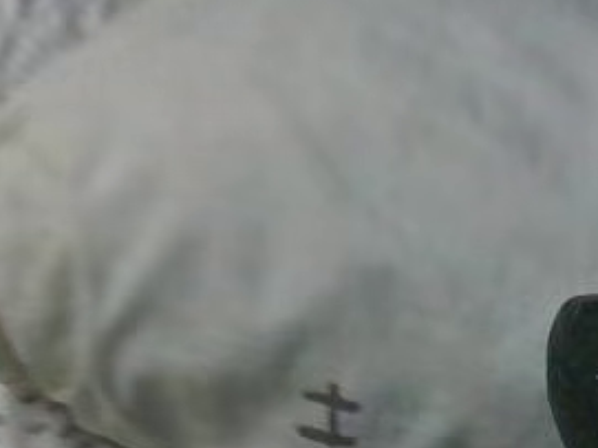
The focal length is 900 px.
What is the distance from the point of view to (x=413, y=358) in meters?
0.235

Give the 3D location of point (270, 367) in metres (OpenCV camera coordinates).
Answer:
(-0.009, 0.041, 0.254)

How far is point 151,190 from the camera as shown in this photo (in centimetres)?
27.2

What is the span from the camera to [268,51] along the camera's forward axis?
0.952 ft

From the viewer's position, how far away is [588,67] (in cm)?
25.8

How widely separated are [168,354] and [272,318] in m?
0.037

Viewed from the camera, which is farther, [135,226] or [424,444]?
[135,226]

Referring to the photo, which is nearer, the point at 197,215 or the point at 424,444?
the point at 424,444

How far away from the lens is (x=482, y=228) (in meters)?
0.235

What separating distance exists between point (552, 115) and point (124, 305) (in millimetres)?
133

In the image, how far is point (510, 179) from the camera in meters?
0.239

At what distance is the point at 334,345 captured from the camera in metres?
0.245

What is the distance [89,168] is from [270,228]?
6.9cm

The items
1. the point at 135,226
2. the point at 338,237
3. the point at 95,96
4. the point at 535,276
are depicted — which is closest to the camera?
the point at 535,276

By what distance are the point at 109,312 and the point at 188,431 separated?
0.045 metres

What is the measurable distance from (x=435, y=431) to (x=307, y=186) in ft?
0.246

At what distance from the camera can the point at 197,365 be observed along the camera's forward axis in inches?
10.36

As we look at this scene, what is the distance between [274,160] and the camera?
10.35 inches

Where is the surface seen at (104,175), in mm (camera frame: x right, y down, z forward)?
(-62, -15, 281)

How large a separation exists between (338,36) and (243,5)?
0.146ft

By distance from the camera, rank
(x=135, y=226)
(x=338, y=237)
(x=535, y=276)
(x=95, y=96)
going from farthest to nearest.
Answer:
(x=95, y=96), (x=135, y=226), (x=338, y=237), (x=535, y=276)

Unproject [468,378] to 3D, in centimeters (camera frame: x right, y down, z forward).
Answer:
(4.2, 3.9, 22.9)

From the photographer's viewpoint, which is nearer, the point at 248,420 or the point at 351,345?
the point at 351,345
